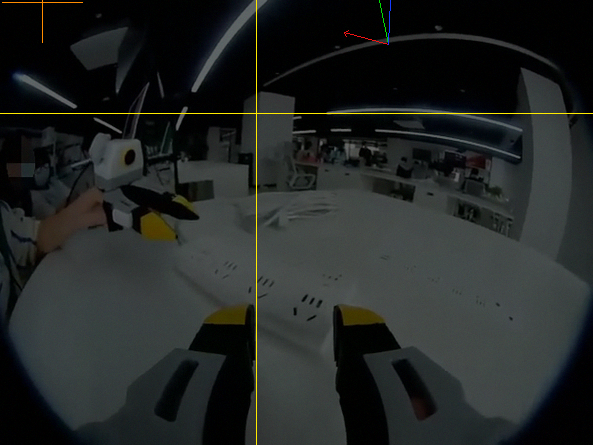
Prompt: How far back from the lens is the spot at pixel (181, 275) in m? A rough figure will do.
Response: 0.2 m

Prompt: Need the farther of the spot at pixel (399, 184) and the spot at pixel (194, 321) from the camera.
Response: the spot at pixel (399, 184)

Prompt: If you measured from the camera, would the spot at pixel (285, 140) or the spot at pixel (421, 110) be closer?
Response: the spot at pixel (421, 110)

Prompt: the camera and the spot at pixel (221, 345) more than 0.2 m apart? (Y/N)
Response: N

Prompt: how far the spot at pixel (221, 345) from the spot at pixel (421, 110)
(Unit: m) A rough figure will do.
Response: 4.7 m

